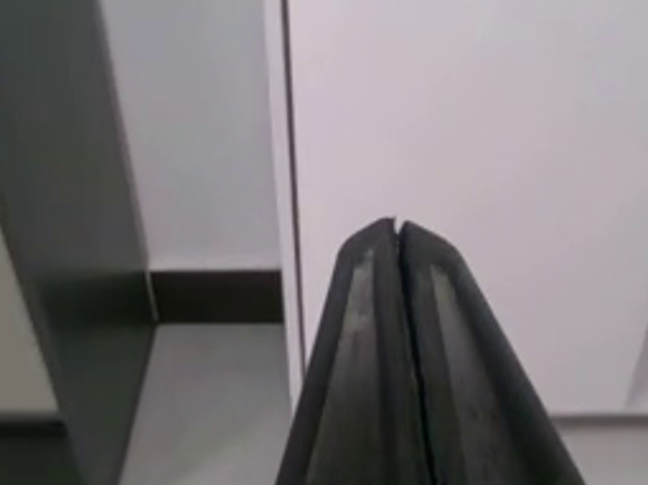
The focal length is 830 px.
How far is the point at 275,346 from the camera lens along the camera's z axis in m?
0.853

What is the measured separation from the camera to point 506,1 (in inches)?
16.36

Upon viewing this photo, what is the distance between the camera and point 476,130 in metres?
0.459

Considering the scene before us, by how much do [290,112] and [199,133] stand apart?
31.5 centimetres

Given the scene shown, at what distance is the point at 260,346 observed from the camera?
853 millimetres

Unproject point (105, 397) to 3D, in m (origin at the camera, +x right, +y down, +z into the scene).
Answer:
(-0.181, 0.128, 0.686)

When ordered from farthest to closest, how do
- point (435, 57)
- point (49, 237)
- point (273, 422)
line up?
point (273, 422) → point (49, 237) → point (435, 57)

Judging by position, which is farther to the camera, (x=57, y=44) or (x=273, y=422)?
(x=273, y=422)

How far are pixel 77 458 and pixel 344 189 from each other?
32.3 centimetres

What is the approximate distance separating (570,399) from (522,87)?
0.832 feet

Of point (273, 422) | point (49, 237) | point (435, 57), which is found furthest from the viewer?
point (273, 422)

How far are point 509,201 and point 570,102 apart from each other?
0.222ft

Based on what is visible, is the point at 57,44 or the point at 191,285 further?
the point at 191,285

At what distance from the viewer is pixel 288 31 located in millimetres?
427

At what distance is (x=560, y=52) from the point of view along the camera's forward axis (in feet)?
1.417

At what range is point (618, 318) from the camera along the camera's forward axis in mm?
544

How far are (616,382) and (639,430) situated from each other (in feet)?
0.567

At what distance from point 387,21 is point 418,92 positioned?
0.043 meters

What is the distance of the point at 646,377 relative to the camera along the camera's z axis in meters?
0.641

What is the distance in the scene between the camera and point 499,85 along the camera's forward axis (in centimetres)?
44.3

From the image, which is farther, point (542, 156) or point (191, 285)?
point (191, 285)

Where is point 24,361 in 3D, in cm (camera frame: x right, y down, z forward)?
(-20.6, 8.2, 57.3)

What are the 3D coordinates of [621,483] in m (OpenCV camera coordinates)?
(0.250, 0.204, 0.696)
